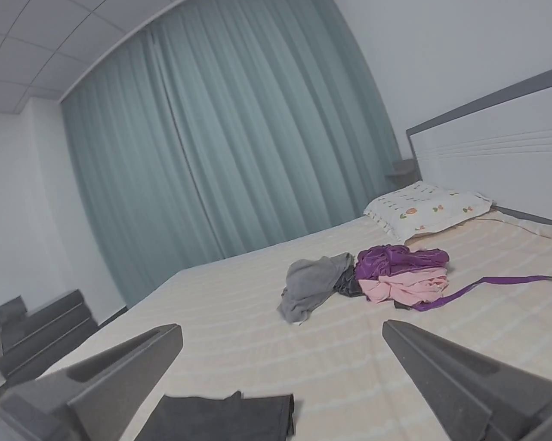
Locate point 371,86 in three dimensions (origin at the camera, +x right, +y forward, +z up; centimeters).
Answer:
(75.4, 151.8, 106.1)

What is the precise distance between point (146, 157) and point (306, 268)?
1969 millimetres

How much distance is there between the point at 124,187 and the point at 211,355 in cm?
213.8

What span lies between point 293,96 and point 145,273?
228.3 cm

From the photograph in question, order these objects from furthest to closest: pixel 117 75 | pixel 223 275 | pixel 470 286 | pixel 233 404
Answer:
pixel 117 75 → pixel 223 275 → pixel 470 286 → pixel 233 404

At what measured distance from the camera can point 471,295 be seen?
1.335 feet

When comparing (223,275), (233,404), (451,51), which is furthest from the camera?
(223,275)

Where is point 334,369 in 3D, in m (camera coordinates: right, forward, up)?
(0.121, 0.401, -0.307)

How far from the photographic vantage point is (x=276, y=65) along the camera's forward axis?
5.216ft

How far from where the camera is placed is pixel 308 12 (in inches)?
56.94

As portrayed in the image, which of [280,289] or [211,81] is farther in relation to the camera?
[211,81]

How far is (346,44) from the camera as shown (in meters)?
1.468

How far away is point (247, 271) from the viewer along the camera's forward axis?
1222 mm

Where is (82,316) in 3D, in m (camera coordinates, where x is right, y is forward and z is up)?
(-2.071, 1.819, -1.034)

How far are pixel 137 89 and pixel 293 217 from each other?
199.0 cm

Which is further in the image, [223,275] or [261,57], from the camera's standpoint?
[261,57]

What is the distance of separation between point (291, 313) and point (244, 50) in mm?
1996

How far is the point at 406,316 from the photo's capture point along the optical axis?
458 mm

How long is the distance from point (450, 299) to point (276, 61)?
1923mm

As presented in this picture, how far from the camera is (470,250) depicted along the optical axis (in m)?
0.562

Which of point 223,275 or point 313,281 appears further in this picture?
point 223,275

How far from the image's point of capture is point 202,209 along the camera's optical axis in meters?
1.943

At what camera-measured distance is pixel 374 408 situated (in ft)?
0.926
